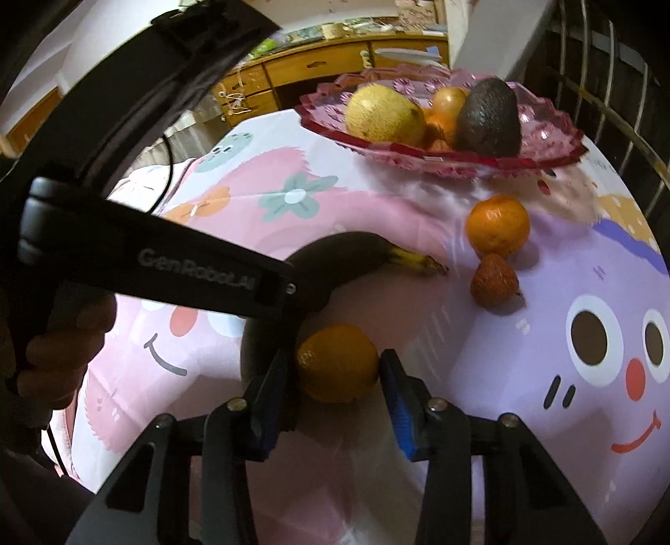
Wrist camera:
The orange at 336,362 and point 200,206: distance in cm? Reply in plain English. Answer: Around 26.4 centimetres, point to point.
Using depth, how far is point 350,110 from point 398,266 in cm? Reply in plain English. Answer: About 13.4 centimetres apart.
Estimate, in the real 3D scene, the distance from point 168,372 to point 153,178. (Unit: cm) Reply in plain English. Answer: Roughly 86.3 centimetres in a straight line.
distance from camera to the orange at 336,362 in cm? Reply in plain English. Answer: It's 10.3 centimetres away.
Which is closer to the camera if you compare point 421,415 and point 168,372? Reply in plain English. Answer: Should be point 421,415.
Who is nearer to the camera, point 200,206 or point 496,99? Reply in plain English. Answer: Point 496,99.
How far off is point 421,415 from point 496,99 in cm? Reply in plain English. Answer: Estimated: 20.2 centimetres.
Depth check: is point 350,110 in front of point 153,178 from the camera's point of view? Reply YES or NO. Answer: YES
